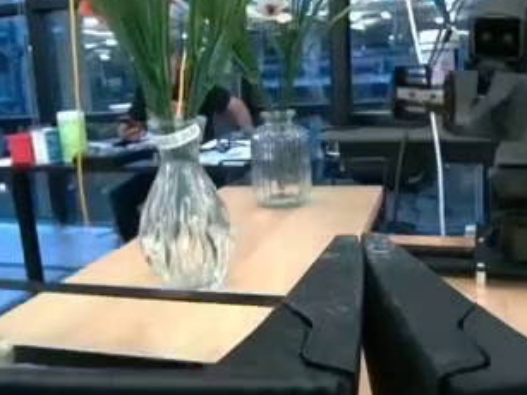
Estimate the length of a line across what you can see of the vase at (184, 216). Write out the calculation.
True size ≈ 10.8 cm
Endpoints: (184, 121), (184, 289)
Size in the image = 289 - 121 = 168 px
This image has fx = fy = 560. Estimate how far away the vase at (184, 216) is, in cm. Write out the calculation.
Depth = focal length × true size / size in the image = 560 × 10.8 / 168 = 36.0 cm
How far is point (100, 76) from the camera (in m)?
3.546
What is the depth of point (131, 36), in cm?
32.2
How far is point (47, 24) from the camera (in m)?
3.616
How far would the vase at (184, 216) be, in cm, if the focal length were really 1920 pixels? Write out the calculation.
Depth = focal length × true size / size in the image = 1920 × 10.8 / 168 = 123.4 cm
